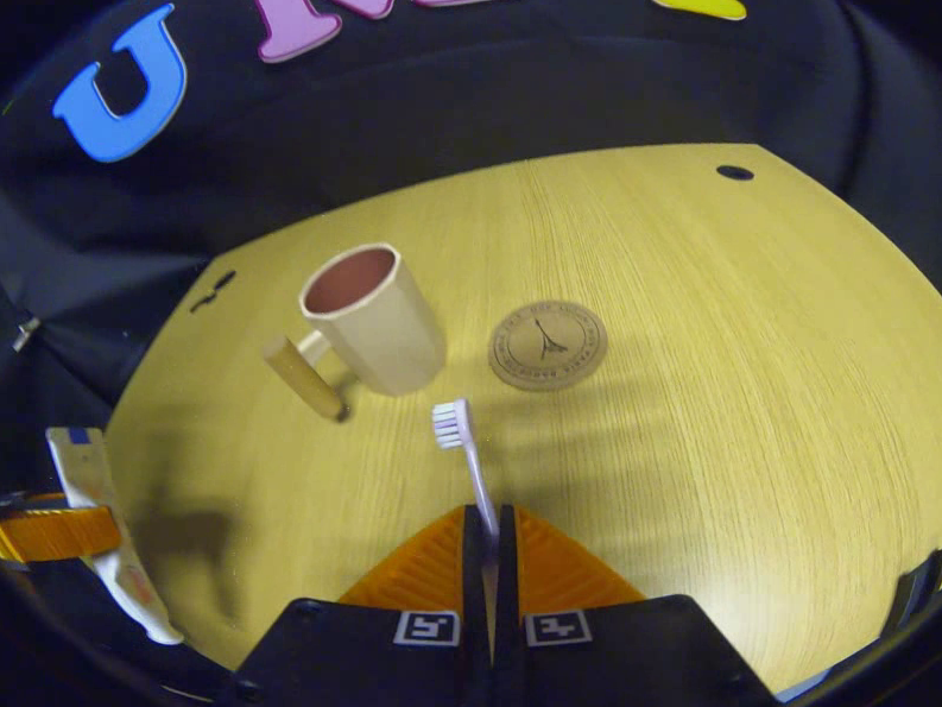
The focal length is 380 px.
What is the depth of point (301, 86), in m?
0.34
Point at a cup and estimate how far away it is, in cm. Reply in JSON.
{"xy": [364, 305], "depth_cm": 21.2}
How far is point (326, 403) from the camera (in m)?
0.24
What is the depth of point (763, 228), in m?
0.30
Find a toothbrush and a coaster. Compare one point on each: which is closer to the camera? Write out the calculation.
Toothbrush: at (449, 412), depth ≈ 17.2 cm
Coaster: at (549, 341), depth ≈ 28.2 cm
Comparison: 17.2 < 28.2
Closer: toothbrush
